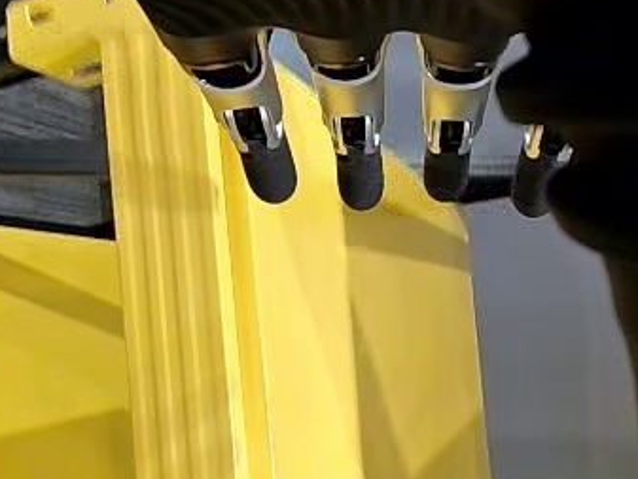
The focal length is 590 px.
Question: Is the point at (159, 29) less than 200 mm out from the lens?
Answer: Yes

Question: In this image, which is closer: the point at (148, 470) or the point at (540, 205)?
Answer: The point at (540, 205)

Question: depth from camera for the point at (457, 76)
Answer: Approximately 148 mm

